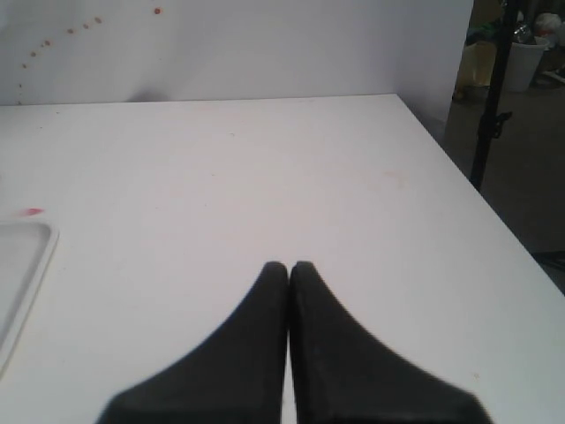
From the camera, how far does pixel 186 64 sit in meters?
0.685

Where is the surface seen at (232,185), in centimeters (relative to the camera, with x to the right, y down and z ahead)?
(-5.6, -0.9, 50.0)

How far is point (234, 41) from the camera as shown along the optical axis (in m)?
0.671

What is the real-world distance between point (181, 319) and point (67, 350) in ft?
0.264

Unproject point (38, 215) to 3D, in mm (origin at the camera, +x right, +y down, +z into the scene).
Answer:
(-249, 23, 450)

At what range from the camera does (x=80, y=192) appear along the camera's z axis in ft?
1.604

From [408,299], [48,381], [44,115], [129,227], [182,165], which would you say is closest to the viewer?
[48,381]

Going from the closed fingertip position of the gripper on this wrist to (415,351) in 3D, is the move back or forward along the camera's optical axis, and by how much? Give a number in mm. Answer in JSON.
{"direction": "forward", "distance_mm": 196}

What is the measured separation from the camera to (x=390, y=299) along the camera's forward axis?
35.7 cm

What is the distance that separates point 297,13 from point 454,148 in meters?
1.630

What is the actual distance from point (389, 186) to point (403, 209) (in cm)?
4.6

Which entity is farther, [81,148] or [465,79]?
[465,79]

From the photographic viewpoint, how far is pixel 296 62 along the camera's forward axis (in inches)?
27.55

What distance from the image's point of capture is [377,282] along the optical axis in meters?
0.373

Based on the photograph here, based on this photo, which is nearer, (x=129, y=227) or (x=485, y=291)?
(x=485, y=291)

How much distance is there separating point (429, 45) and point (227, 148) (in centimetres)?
37.8

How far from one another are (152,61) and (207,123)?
0.138 m

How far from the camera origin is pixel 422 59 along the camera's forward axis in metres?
0.717

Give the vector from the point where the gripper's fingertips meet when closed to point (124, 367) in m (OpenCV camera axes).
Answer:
(-0.110, 0.086, 0.183)

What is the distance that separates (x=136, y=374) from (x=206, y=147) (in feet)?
1.104

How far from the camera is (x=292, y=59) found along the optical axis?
0.696 meters

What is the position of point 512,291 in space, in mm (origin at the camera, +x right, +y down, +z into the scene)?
(193, 82, 368)

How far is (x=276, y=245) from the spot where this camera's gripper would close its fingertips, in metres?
0.293

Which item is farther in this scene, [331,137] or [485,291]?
[331,137]

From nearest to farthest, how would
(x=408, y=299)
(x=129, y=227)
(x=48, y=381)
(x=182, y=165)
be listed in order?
1. (x=48, y=381)
2. (x=408, y=299)
3. (x=129, y=227)
4. (x=182, y=165)

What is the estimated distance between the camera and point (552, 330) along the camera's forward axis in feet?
1.096

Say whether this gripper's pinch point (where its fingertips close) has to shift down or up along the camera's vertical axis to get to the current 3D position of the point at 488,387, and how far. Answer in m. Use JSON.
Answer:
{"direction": "down", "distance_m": 0.096}
